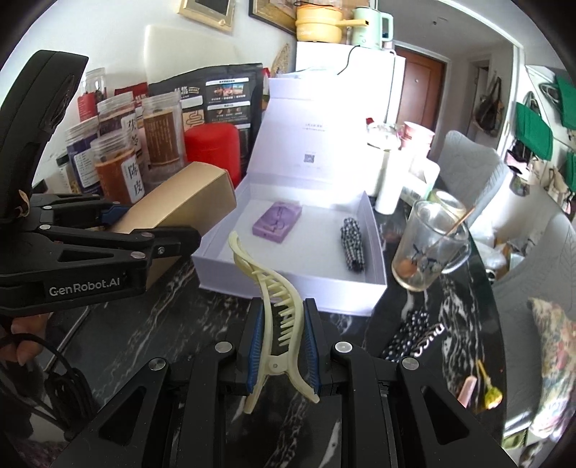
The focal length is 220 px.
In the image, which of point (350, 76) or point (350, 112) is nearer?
point (350, 112)

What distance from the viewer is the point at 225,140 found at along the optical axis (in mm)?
317

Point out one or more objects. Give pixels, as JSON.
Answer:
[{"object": "cream hair clip", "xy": [279, 306]}]

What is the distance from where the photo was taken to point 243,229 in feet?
1.19

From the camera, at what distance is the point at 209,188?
0.479 feet

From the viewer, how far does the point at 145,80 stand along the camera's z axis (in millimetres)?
299

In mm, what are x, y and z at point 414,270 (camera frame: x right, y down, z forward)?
(175, 33, 256)

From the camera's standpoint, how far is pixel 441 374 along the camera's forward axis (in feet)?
0.60

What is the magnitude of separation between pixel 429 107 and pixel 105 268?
417.6 centimetres

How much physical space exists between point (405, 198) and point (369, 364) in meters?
0.51

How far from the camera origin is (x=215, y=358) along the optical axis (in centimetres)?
7.0

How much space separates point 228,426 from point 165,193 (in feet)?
0.70

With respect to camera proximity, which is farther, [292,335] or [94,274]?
[292,335]

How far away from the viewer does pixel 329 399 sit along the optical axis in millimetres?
179

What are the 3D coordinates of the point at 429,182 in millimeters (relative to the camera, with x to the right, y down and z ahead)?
(328, -142, 405)

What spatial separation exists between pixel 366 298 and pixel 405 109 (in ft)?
12.91

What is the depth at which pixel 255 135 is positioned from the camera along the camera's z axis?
42.7cm

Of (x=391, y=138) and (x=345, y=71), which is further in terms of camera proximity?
(x=345, y=71)
